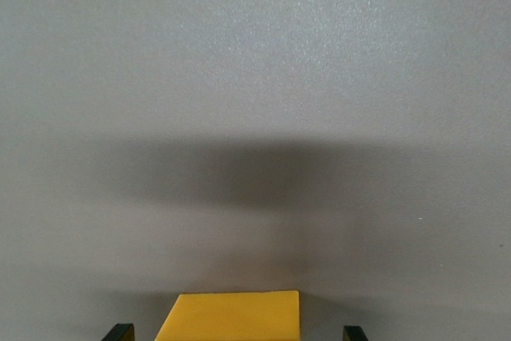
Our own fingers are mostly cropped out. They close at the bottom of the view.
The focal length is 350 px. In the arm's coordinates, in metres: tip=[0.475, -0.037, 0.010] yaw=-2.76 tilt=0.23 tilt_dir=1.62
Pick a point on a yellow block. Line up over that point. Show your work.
Yellow block: at (232, 337)
Where the gripper would land: (240, 333)
Offset right in the image ≈ 0.000 m
Offset up in the image ≈ 0.010 m
Image right, in the arm's axes = (cos(yaw), sin(yaw)) = (cos(-2.76), sin(-2.76)) = (-0.928, -0.372)
Image up, in the arm's axes = (-sin(yaw), cos(yaw)) = (0.372, -0.928)
Move = offset right × image right + offset up × image up = 0.000 × (-0.928, -0.372) + 0.010 × (0.372, -0.928) = (0.004, -0.009) m
New position = tip + move = (0.475, -0.037) + (0.004, -0.009) = (0.479, -0.046) m
Distance to move = √(0.004² + (-0.009)²) = 0.010 m
Lined up already (within 0.02 m)? 0.010 < 0.02, so yes
